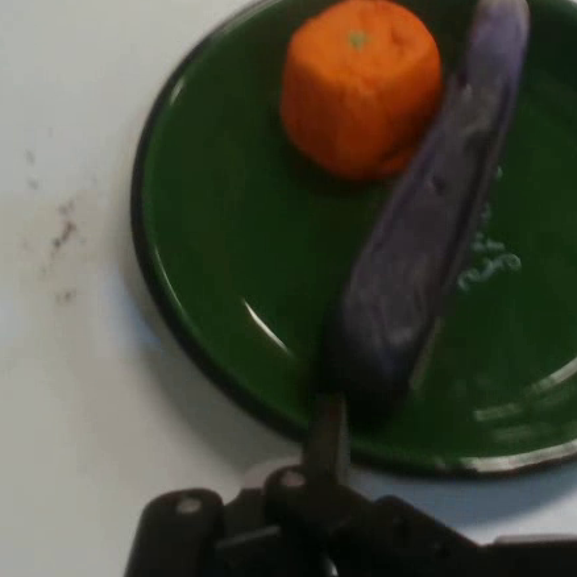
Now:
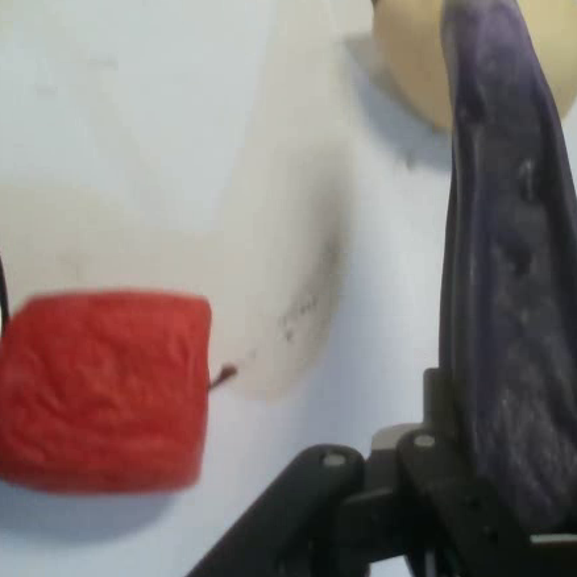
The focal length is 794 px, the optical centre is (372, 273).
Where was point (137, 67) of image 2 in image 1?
out of view
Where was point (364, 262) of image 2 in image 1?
out of view
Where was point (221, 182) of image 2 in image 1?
out of view
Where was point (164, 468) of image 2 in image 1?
out of view
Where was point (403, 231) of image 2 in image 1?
out of view
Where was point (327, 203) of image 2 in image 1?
out of view
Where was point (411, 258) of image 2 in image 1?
out of view
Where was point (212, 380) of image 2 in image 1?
out of view
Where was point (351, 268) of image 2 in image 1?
out of view
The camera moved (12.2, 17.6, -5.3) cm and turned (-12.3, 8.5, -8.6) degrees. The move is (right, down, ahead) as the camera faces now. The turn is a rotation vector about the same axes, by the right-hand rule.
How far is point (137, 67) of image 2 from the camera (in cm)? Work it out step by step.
In image 1: out of view, so can't triangulate
Depth by eye ≈ 32.4 cm
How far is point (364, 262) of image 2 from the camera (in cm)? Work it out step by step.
In image 1: out of view, so can't triangulate
Depth by eye ≈ 32.8 cm
